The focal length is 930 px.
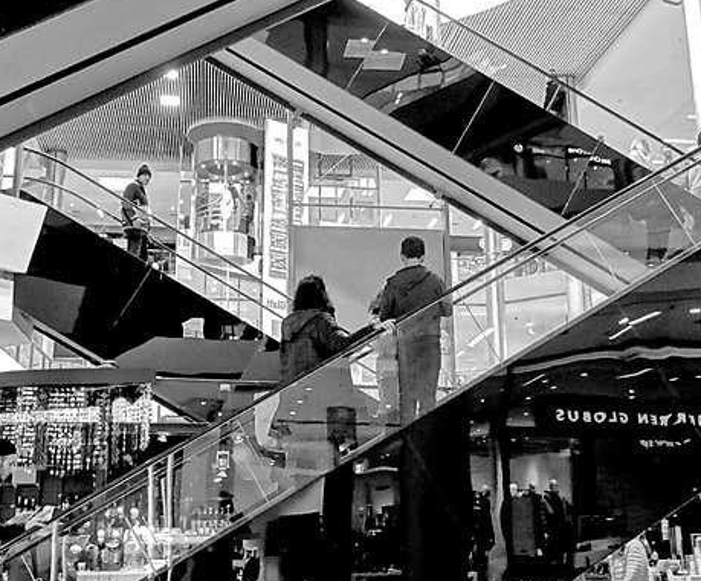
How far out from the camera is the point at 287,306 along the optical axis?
1214 cm

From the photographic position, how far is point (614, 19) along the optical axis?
56.3 ft

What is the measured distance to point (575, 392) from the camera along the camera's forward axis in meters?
5.60

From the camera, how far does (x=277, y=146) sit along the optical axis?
13.8m

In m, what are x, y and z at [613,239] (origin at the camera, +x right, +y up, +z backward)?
(1.69, 0.33, -6.01)

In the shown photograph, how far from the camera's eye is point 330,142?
532 inches

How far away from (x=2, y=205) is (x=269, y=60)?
11.9 ft

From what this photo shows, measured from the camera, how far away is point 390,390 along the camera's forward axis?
550 centimetres

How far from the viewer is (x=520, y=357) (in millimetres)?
5633

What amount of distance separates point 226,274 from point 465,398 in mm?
7305

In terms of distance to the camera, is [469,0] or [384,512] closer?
[384,512]

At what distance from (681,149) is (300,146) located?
5.47 meters

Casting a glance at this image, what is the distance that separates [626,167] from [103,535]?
697cm

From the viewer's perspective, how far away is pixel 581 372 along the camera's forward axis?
18.5 ft

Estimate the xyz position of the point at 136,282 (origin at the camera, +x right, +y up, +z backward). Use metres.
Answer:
(-2.76, 0.11, -11.97)

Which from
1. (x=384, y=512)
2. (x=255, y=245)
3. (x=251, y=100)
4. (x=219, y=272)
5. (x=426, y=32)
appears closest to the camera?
(x=384, y=512)

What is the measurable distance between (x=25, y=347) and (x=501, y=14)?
402 inches

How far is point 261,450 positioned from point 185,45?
3.13 meters

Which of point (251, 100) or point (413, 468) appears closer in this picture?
point (413, 468)

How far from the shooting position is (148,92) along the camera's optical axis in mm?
17255

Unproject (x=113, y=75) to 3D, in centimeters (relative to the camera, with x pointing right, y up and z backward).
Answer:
(-174, 158, -683)

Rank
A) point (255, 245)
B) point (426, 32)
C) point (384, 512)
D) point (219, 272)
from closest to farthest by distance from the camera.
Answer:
1. point (384, 512)
2. point (426, 32)
3. point (219, 272)
4. point (255, 245)
